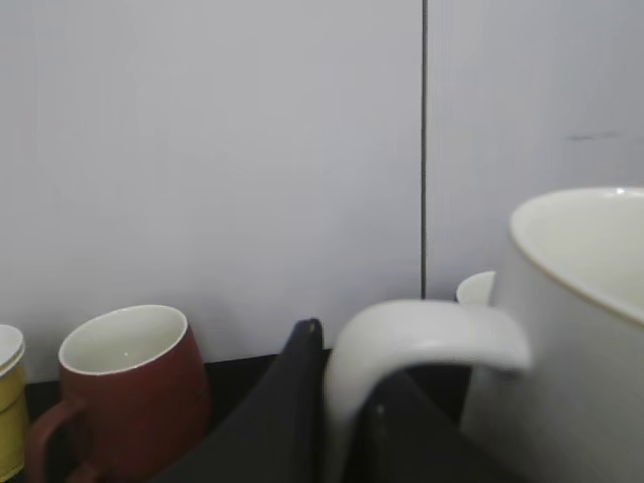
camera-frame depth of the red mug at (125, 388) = 28.7 centimetres
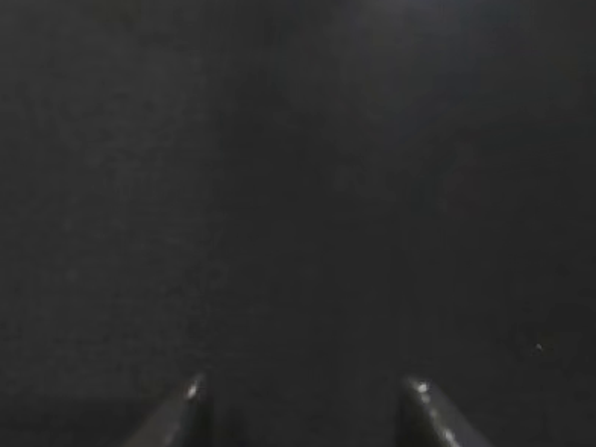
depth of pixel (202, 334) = 29.6 centimetres
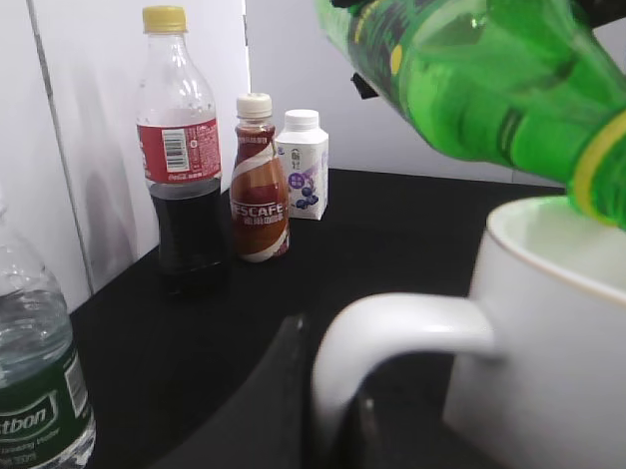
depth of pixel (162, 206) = 36.6 centimetres
